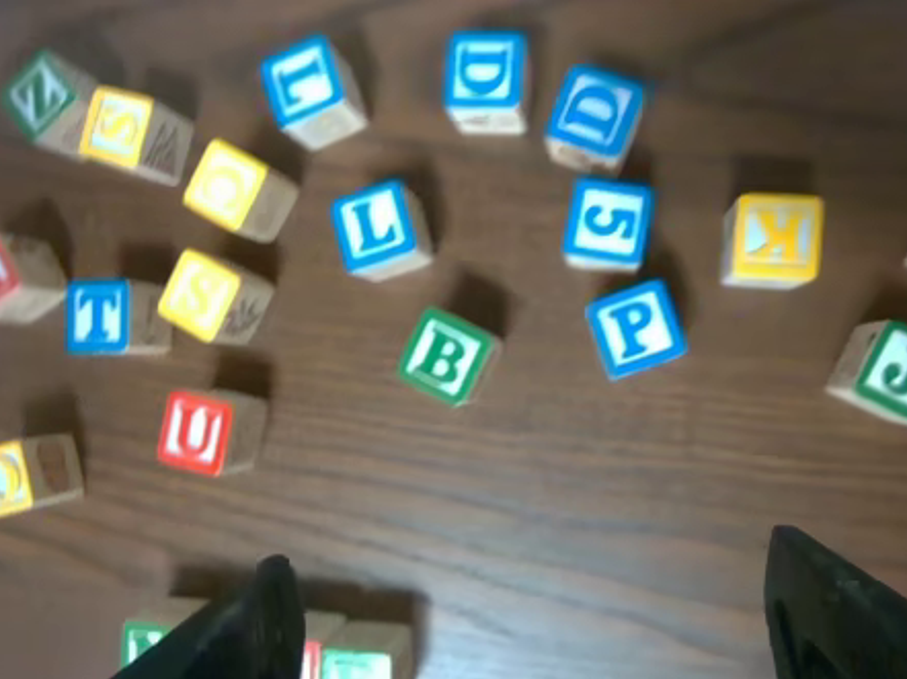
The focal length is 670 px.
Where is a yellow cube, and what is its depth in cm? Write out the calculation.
Location: (216, 298)
Opposite edges: (198, 336), (231, 265)
Size in the image = √((231 − 198)² + (336 − 265)²) = 78 px
Physical size ≈ 3.3 cm
Depth = focal length × physical size / size in the image = 670 × 3.3 / 78 = 28.3 cm
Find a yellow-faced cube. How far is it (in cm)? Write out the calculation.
Location: (772, 222)
Opposite edges: (724, 238), (820, 243)
Size in the image = √((820 − 724)² + (243 − 238)²) = 96 px
Physical size ≈ 3.4 cm
Depth = focal length × physical size / size in the image = 670 × 3.4 / 96 = 23.7 cm
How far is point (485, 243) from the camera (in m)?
0.292
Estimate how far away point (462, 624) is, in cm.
29.0
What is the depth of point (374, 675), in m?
0.266
